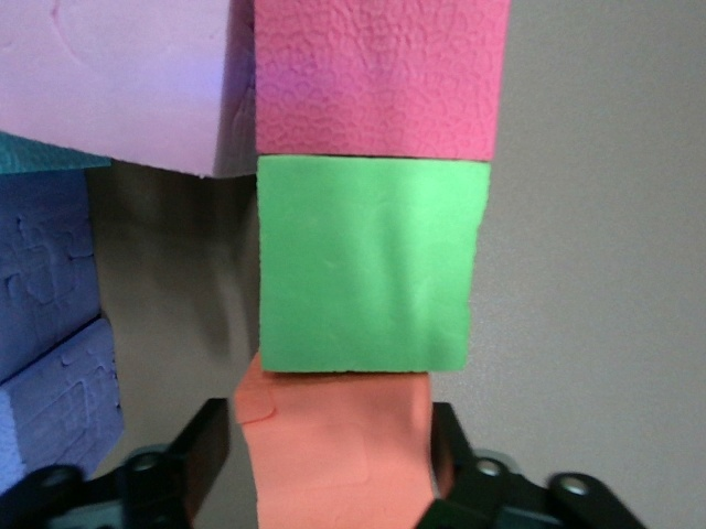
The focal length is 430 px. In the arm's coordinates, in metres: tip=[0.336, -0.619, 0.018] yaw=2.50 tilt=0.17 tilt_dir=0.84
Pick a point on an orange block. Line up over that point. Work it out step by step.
Orange block: at (331, 452)
Going straight down, the gripper lands at: (329, 430)
Gap right in the image ≈ 0.003 m
Gap up in the image ≈ 0.014 m (measured parallel to the ground, though from here the point appears below the landing spot)
Image right, in the arm's axes = (cos(yaw), sin(yaw)) = (cos(2.50), sin(2.50)) = (-0.801, 0.598)
Image up, in the arm's axes = (-sin(yaw), cos(yaw)) = (-0.598, -0.801)
Move = gap right · image right + gap up · image up = 0.003 · (-0.801, 0.598) + 0.014 · (-0.598, -0.801) = (-0.011, -0.009) m
Target = tip + move = (0.336, -0.619) + (-0.011, -0.009) = (0.325, -0.628) m
Length of the move = √((-0.011)² + (-0.009)²) = 0.014 m
Lined up before the move (within 0.02 m)? 0.014 < 0.02, so yes
